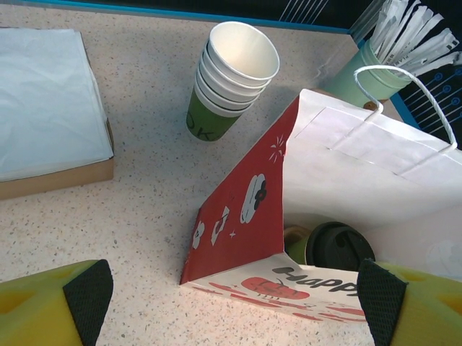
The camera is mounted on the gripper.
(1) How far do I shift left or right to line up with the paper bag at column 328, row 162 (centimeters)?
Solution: Right by 8.5 centimeters
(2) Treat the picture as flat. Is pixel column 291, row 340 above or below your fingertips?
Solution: Below
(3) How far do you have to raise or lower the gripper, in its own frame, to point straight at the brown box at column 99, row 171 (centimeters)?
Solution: Down by 8.2 centimeters
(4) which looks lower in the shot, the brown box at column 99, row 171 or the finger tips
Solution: The finger tips
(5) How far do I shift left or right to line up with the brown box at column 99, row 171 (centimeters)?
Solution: Left by 16.7 centimeters
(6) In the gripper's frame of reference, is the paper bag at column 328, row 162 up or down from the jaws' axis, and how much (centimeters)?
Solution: Down by 3.7 centimeters
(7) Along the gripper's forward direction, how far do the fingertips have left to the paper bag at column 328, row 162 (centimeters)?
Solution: About 16.9 centimeters
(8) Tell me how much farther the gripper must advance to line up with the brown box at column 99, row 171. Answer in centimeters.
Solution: About 23.7 centimeters
